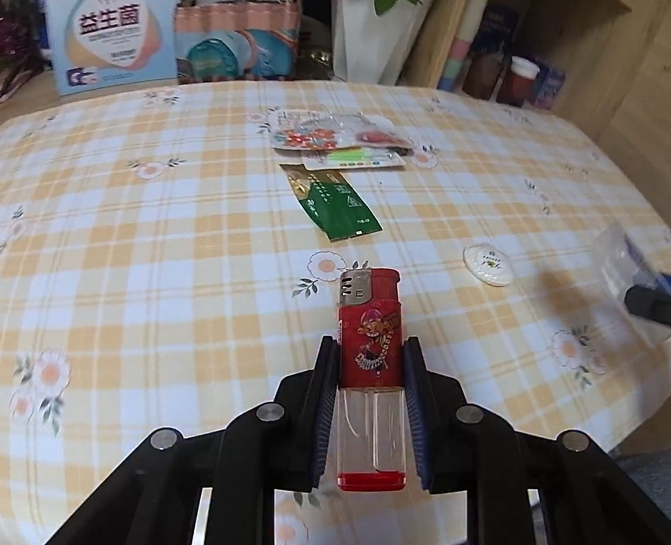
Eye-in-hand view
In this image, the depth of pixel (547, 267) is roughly 12.9 in.
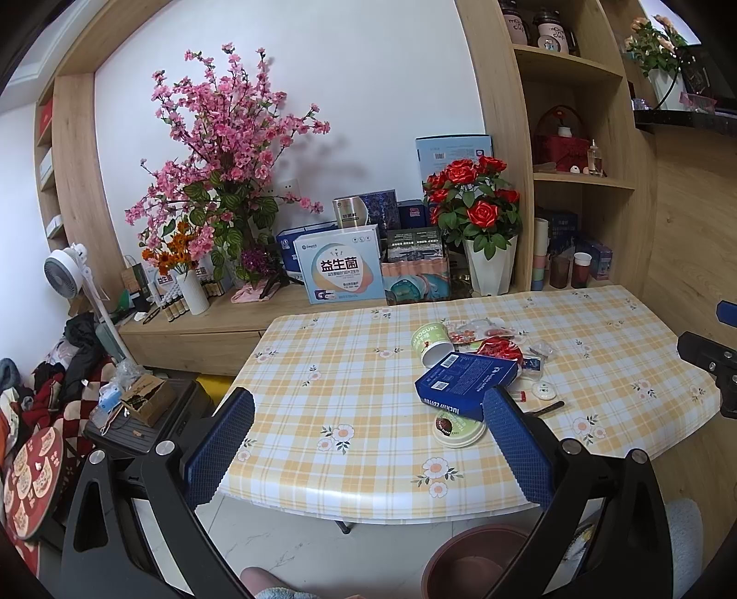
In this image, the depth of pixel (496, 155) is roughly 31.6 in.
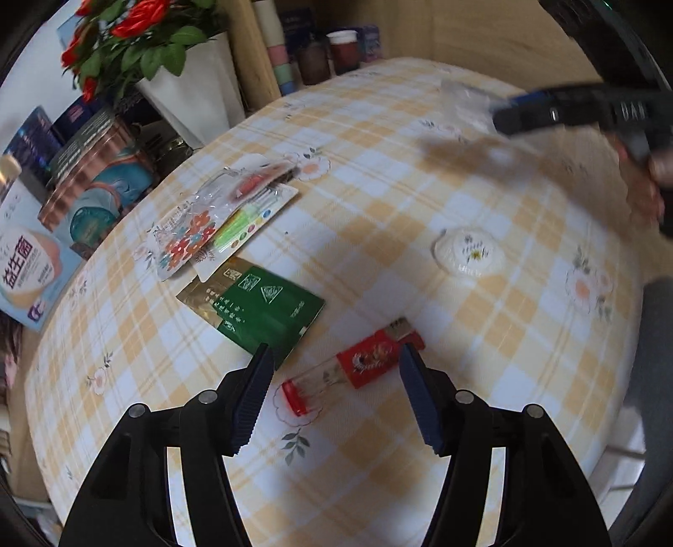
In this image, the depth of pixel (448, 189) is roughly 8.4 in.
